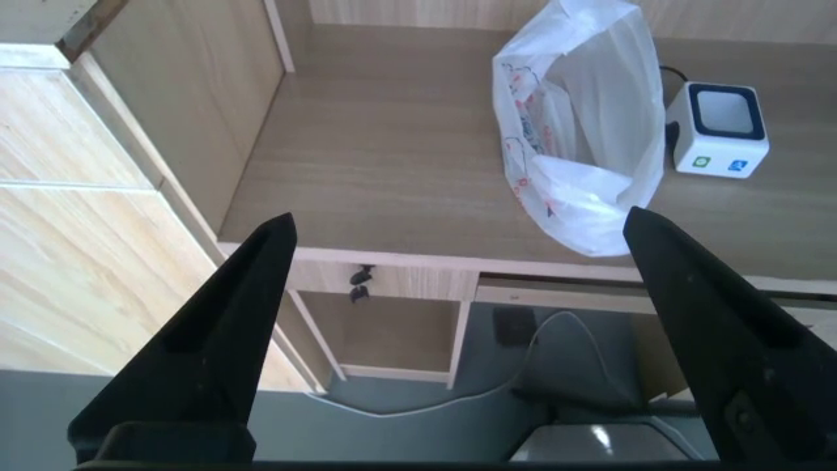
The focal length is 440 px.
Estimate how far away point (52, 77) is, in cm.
32.0
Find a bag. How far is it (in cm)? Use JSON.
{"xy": [580, 110], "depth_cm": 61.3}
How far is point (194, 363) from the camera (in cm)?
7.9
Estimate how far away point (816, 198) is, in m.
0.564
